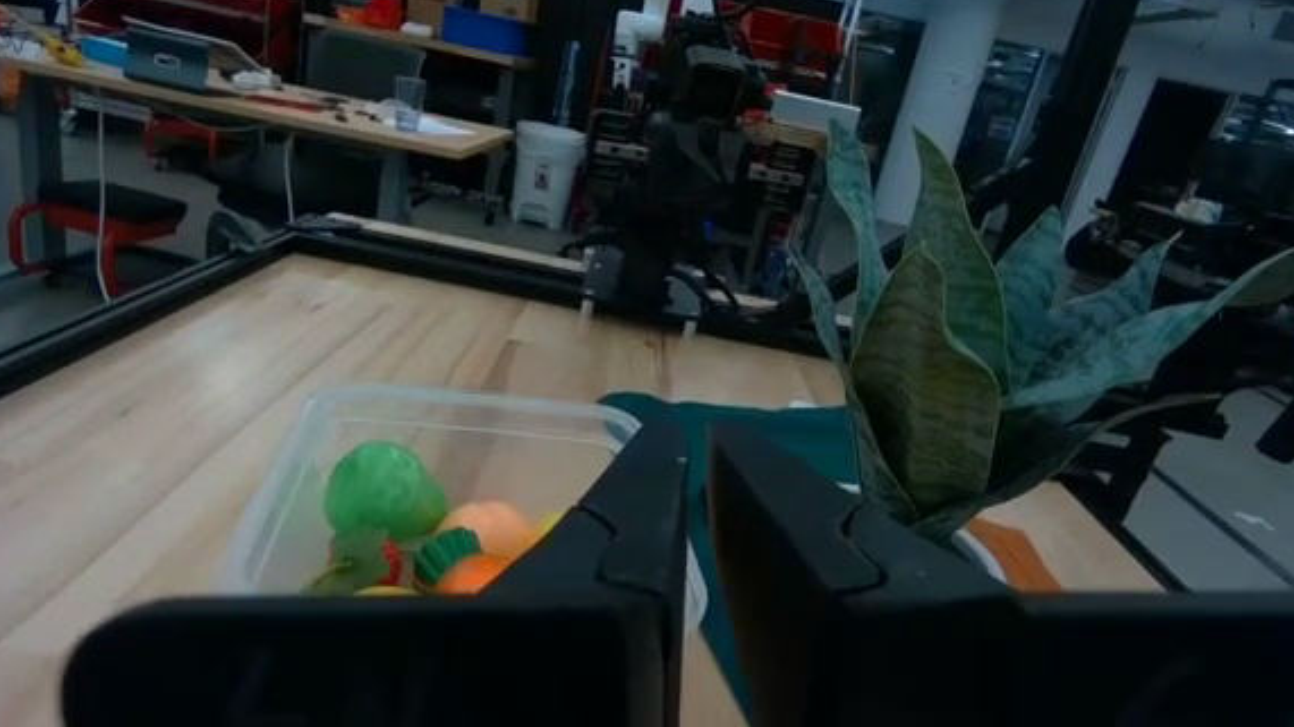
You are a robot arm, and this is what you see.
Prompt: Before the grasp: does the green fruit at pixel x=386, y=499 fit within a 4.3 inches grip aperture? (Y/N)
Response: Y

